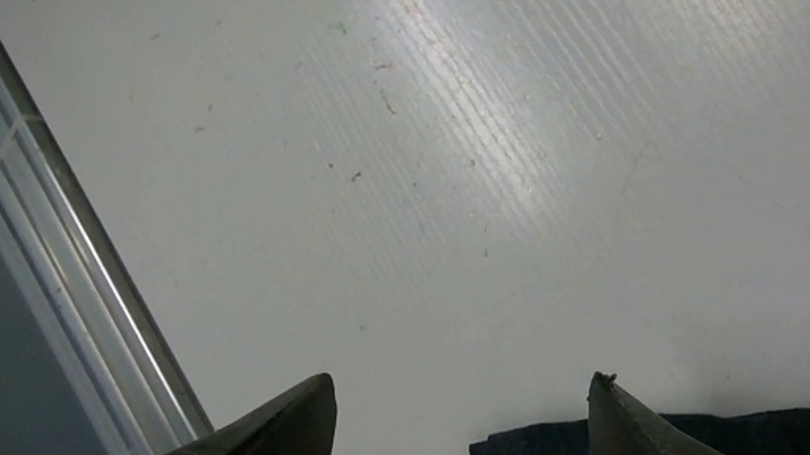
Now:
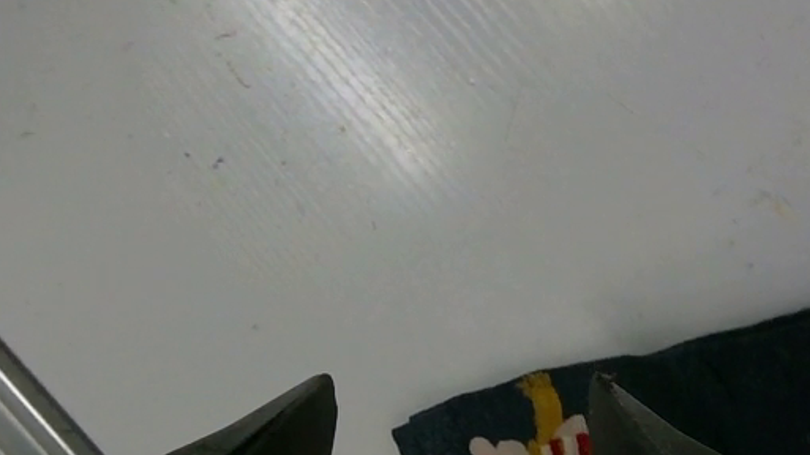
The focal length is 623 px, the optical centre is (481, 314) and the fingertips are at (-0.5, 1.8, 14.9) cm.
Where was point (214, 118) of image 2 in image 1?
[360, 137]
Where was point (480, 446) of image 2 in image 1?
out of view
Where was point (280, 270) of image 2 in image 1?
[393, 281]
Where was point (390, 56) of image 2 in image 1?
[527, 103]
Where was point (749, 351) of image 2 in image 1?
out of view
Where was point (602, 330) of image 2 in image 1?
[687, 386]
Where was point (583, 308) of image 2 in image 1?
[672, 361]
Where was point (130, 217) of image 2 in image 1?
[271, 213]
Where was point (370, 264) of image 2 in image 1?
[476, 288]
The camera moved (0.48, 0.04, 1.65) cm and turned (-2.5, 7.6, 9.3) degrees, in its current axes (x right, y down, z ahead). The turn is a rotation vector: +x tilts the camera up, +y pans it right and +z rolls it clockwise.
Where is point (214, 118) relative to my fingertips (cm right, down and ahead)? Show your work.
Same point in image 1: (360, 137)
Lens distortion: small, but the shift is too small to rely on once the turn is undone
Depth ≈ 26.3 cm
Right of the camera = (x − centre x) × depth / focal length = (214 − 481) × 26.3 / 623 = -11.3 cm
Down from the camera = (y − centre y) × depth / focal length = (118 − 314) × 26.3 / 623 = -8.3 cm
Offset = (right, down, depth) − fingertips = (-11.3, -8.3, 26.3) − (-0.5, 1.8, 14.9) = (-10.8, -10.1, 11.4) cm
Is that point where the fingertips would close? no
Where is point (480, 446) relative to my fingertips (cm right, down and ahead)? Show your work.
Same point in image 1: out of view, so can't triangulate
Depth ≈ 26.2 cm
Right of the camera = (x − centre x) × depth / focal length = (480 − 481) × 26.2 / 623 = 0.0 cm
Down from the camera = (y − centre y) × depth / focal length = (446 − 314) × 26.2 / 623 = 5.6 cm
Offset = (right, down, depth) − fingertips = (0.0, 5.6, 26.2) − (-0.5, 1.8, 14.9) = (0.5, 3.8, 11.3) cm
Is that point where the fingertips would close? no
